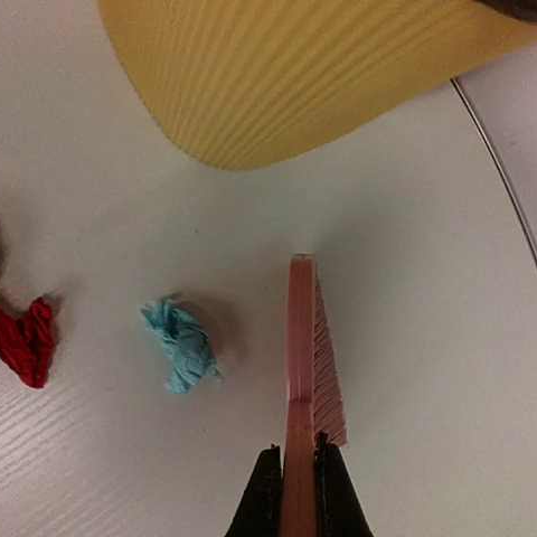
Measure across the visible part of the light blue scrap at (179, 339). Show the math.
Physical size ≈ 4.8 cm
Edge pixels: (164, 296), (196, 385)
Size in the image = √((196 - 164)² + (385 - 296)²) = 95 px
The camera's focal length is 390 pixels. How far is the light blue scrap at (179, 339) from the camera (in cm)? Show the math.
Distance from the camera = focal length · physical size / size in the image = 390 · 4.8 / 95 = 19.7 cm
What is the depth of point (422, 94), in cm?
30.6
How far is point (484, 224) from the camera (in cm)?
32.7
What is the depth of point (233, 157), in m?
0.200
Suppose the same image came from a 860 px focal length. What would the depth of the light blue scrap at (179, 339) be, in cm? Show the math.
Distance from the camera = focal length · physical size / size in the image = 860 · 4.8 / 95 = 43.5 cm
